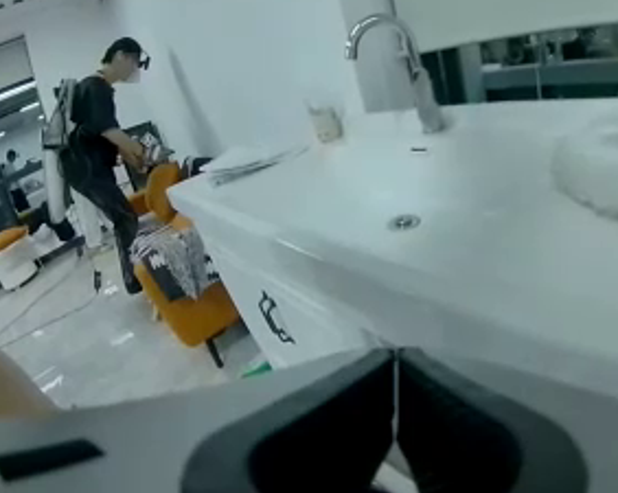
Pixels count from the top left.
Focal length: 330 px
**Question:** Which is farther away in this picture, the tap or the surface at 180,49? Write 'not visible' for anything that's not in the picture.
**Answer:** surface at 180,49

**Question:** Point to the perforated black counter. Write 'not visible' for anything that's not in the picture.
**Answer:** not visible

